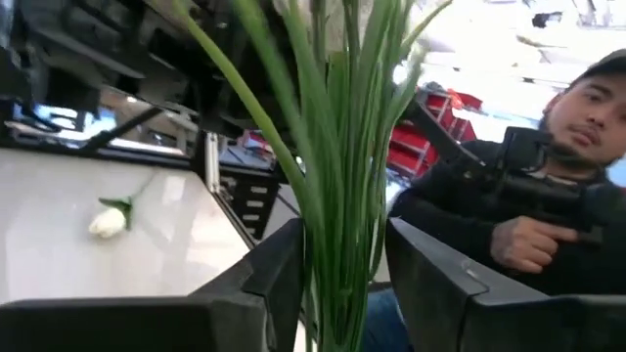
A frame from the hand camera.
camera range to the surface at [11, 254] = 13.4 inches
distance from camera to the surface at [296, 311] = 3.5 inches
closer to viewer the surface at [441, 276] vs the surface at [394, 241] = the surface at [441, 276]
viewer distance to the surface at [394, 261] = 3.7 inches
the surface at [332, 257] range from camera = 4.0 inches
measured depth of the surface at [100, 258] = 15.1 inches
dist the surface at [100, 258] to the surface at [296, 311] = 15.5 inches
